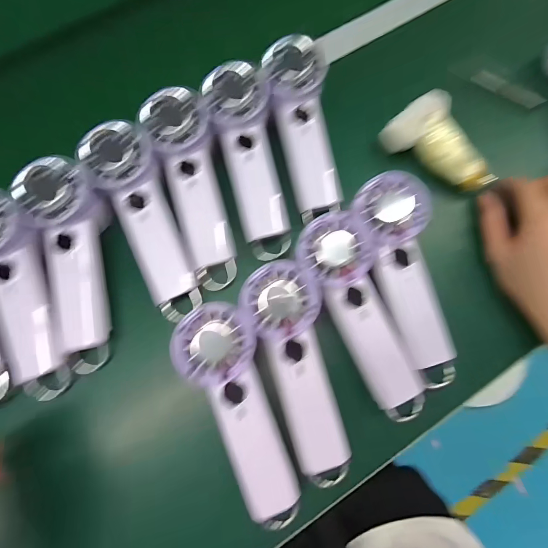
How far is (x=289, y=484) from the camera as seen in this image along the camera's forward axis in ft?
0.85

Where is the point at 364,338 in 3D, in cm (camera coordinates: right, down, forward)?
(8.0, 5.7, 28.2)

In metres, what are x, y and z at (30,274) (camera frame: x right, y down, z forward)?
(-0.229, 0.001, 0.298)

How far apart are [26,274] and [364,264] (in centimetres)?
31.2

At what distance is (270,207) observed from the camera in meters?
0.32

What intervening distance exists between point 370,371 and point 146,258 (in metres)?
0.23

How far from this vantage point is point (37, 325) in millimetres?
294

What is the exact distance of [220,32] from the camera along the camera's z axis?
2.492ft

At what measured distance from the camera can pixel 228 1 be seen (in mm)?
722

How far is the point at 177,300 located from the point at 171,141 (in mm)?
155

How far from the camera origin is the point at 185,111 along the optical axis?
1.015ft

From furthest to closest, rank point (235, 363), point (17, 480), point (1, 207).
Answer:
point (17, 480), point (1, 207), point (235, 363)

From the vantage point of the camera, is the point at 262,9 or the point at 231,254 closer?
the point at 231,254

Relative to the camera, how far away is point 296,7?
28.24 inches

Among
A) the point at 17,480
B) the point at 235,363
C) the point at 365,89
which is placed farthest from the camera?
the point at 365,89

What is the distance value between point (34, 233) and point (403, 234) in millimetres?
341

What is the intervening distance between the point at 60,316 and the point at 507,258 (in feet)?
1.41

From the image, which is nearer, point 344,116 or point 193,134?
point 193,134

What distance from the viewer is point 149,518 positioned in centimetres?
33.4

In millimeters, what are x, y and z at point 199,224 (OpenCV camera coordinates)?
(-74, -49, 317)

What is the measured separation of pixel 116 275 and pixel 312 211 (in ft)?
0.74

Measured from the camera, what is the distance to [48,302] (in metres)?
0.30

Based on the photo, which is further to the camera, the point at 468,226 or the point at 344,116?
the point at 344,116
